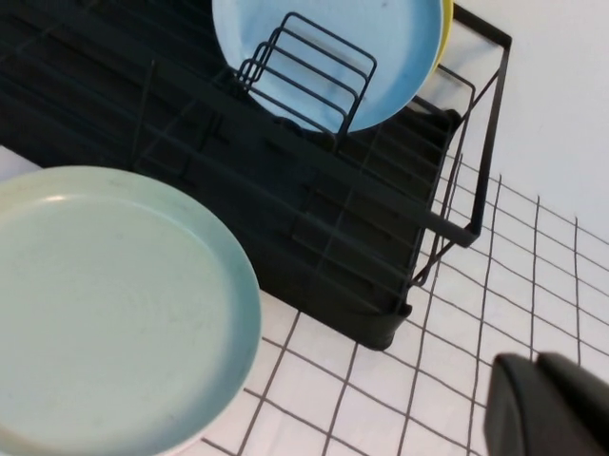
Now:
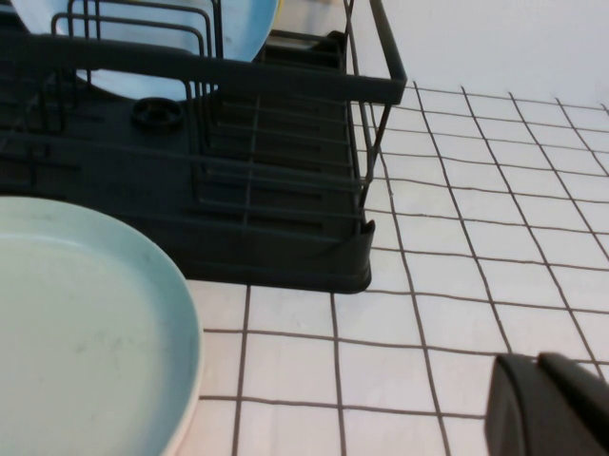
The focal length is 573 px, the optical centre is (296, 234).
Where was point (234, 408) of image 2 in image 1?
[257, 404]
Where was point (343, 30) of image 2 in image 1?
[461, 114]
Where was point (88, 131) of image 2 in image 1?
[228, 131]
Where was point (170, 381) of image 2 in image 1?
[225, 370]
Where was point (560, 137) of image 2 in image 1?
[598, 278]
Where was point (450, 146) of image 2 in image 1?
[503, 251]
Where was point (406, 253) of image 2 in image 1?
[426, 332]
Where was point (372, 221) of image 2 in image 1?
[410, 306]
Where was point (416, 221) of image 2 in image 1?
[446, 308]
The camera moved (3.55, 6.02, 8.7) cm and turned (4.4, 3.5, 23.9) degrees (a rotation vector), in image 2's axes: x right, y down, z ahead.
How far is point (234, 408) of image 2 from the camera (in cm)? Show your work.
Match in image 1: (257, 404)
Lens distortion: small
Without the rotation = (257, 404) rotated by (-4.4, -3.5, -23.9) degrees = (305, 461)
Shift in x = 305 - 234 = 71 px
Pixels from centre = 305 - 296 = 9 px
Depth = (focal length * move right - pixels from centre * move ahead) / shift = (573 * 3.55 - 9 * 8.7) / 71 = (2034.15 - 78.3) / 71 = 1955.85 / 71 = 27.5 cm
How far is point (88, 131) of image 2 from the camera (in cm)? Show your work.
Match in image 1: (228, 131)
Lens distortion: small
Without the rotation = (228, 131) rotated by (-4.4, -3.5, -23.9) degrees = (167, 217)
Shift in y = 217 - 131 = 86 px
Pixels from centre = 217 - 234 = -17 px
Depth = (focal length * move down - pixels from centre * move ahead) / shift = (573 * 6.02 - (-17) * 8.7) / 86 = (3449.46 - (-147.9)) / 86 = 3597.36 / 86 = 41.8 cm
